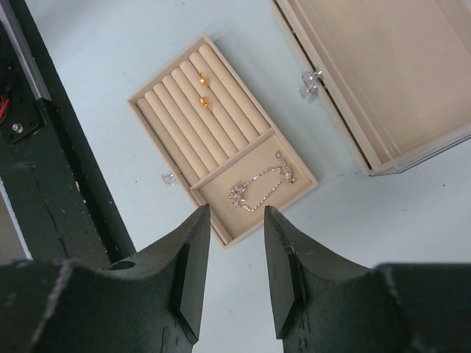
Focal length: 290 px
If the black base rail near (29, 147) were put where the small knob near (310, 79) is and the small knob near (310, 79) where the black base rail near (29, 147) is, would the small knob near (310, 79) be moving toward the camera? Answer: no
If you nudge a selection box from the black base rail near (29, 147) to the small knob near (310, 79) on this image using arrow keys, do you press left or right? Answer: right
Moving straight at a fixed speed, which of the black base rail near (29, 147) or the small knob near (310, 79) would take the camera fewer seconds to touch? Answer: the small knob
Which way do you tap the black base rail near (29, 147), right or left in this view, to close the gap between it and the small knob near (310, 79)? Answer: right
If only the right half of the picture were blacked out, would the open beige box near (383, 81) be mostly blacked out too? Answer: yes
